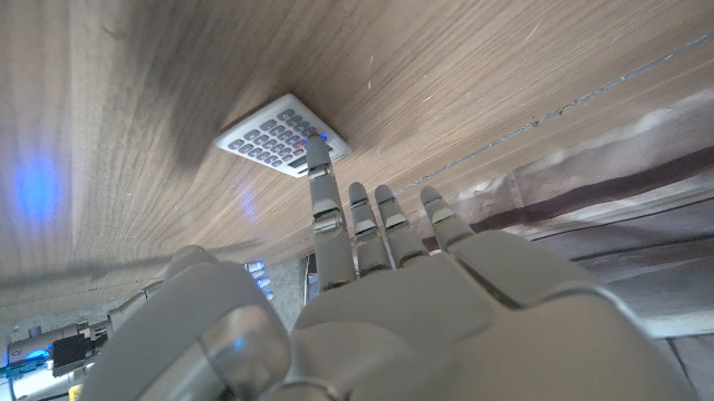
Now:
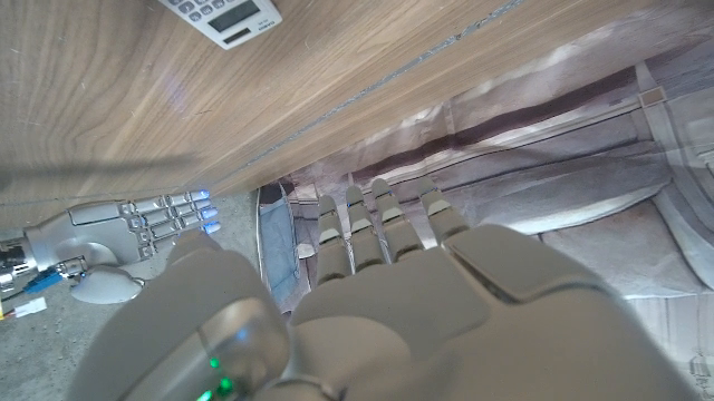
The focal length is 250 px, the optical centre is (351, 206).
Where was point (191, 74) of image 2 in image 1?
[267, 187]
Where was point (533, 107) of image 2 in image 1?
[625, 178]
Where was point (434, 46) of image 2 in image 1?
[507, 134]
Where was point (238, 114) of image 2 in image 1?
[302, 208]
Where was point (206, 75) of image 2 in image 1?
[281, 186]
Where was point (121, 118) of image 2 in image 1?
[201, 224]
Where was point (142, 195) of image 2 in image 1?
hidden
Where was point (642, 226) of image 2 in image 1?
out of view
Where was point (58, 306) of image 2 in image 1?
hidden
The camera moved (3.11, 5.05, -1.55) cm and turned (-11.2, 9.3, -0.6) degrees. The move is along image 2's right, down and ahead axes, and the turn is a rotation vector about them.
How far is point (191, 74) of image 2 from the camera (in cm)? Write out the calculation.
Match in image 1: (267, 187)
Lens distortion: small, but non-square pixels can throw off triangulation
Estimated depth ≈ 23.1 cm
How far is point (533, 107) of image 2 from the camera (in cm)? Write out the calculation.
Match in image 1: (625, 178)
Lens distortion: small, but non-square pixels can throw off triangulation
Estimated depth ≈ 48.1 cm
